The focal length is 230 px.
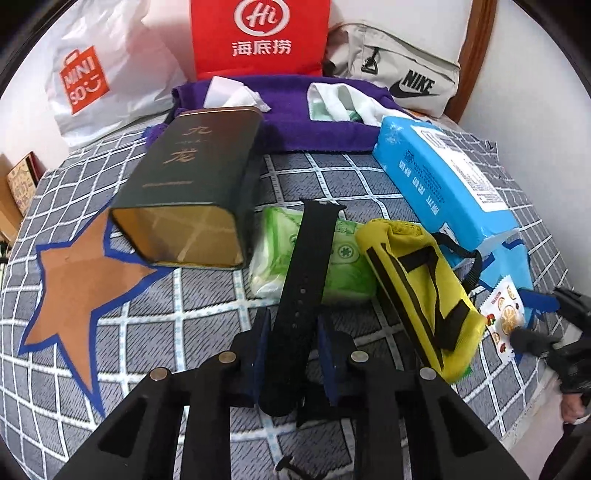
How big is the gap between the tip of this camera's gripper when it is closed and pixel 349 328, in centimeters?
3.7

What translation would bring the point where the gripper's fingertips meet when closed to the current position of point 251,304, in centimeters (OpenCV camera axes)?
(-2.4, -0.6, 0.5)

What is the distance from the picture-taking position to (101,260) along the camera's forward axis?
5.45 inches

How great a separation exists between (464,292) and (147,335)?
218 mm

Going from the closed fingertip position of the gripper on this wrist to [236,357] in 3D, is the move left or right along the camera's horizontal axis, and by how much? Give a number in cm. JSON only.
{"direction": "left", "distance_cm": 2.1}

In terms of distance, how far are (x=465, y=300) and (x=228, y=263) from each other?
167mm

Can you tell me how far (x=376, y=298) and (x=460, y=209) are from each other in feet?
0.31

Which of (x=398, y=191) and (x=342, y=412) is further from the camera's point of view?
(x=398, y=191)

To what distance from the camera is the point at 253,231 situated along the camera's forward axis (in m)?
0.16

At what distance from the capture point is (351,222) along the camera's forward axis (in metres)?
0.14

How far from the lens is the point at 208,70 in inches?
10.60

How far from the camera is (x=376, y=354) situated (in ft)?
0.41

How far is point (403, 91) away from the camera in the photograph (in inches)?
12.83

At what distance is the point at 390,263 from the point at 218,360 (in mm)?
92

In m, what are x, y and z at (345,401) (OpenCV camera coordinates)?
(0.019, 0.050, 0.065)

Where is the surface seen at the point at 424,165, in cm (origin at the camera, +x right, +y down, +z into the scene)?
(11.3, -7.7, 15.8)

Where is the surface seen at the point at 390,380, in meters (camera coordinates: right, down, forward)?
(0.035, 0.043, 0.065)

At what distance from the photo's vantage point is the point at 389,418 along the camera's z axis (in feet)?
0.16

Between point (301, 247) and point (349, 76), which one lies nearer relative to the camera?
point (301, 247)

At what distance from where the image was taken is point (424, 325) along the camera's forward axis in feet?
0.32

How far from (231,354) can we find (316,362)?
0.06 m

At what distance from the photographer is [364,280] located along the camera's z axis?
0.13 metres

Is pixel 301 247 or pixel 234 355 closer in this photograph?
pixel 234 355

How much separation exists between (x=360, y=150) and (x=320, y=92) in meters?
0.08

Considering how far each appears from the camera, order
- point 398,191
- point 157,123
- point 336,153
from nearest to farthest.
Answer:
1. point 398,191
2. point 336,153
3. point 157,123

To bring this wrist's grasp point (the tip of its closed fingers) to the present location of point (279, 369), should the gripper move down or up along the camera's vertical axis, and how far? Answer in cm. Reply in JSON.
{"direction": "down", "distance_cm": 2.3}

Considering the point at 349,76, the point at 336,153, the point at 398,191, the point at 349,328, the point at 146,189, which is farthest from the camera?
the point at 349,76
